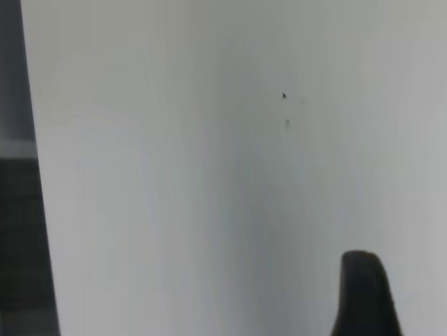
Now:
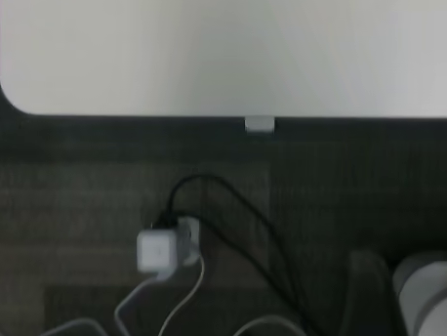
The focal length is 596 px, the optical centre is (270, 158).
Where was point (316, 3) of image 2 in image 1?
[329, 277]
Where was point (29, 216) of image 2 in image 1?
out of view
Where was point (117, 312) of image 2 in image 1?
out of view
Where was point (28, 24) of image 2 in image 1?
[74, 315]
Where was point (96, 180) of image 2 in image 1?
hidden
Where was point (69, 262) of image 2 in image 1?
out of view
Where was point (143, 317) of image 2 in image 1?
out of view
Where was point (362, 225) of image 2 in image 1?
out of view
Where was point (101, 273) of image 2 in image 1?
out of view
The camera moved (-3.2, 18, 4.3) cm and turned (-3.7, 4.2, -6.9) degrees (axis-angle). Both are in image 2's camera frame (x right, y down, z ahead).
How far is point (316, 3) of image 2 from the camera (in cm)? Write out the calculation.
Same point in image 1: (329, 277)
Lens distortion: small
With the camera's turn undone = (329, 277) rotated by (3.7, -4.2, 6.9) degrees = (273, 241)
Parallax in y = 241 - 3 = 238 px
Pixels from centre = 241 - 158 = 83 px
Depth = (focal length * move down - pixels from centre * move ahead) / parallax = (596 * 18 - 83 * 4.3) / 238 = (10728 - 356.9) / 238 = 10371.1 / 238 = 43.6 cm
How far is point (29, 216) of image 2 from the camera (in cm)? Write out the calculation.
Same point in image 1: out of view, so can't triangulate
Estimated depth ~ 121.3 cm
